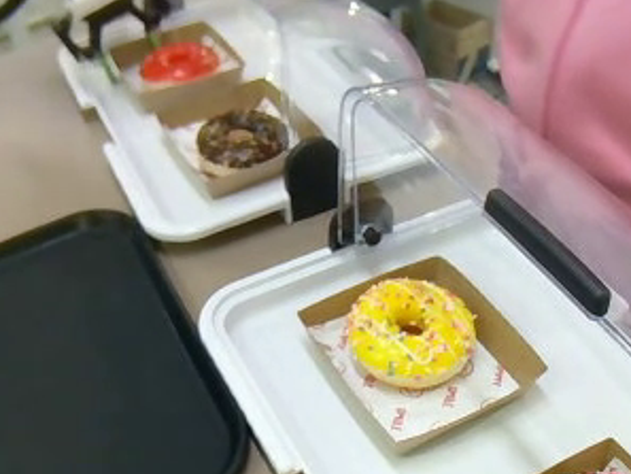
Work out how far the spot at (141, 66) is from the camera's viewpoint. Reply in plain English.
It's 88.8 centimeters away.
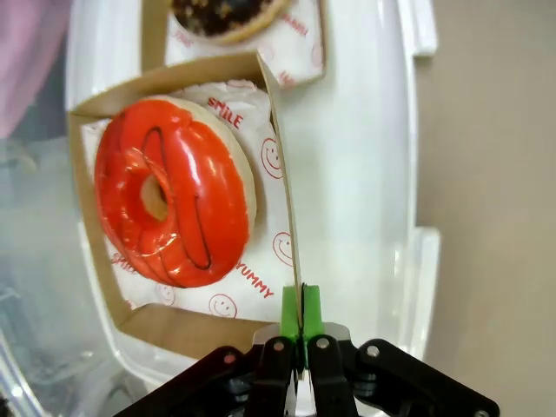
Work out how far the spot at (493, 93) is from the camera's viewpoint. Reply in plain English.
It's 15.5 centimeters away.
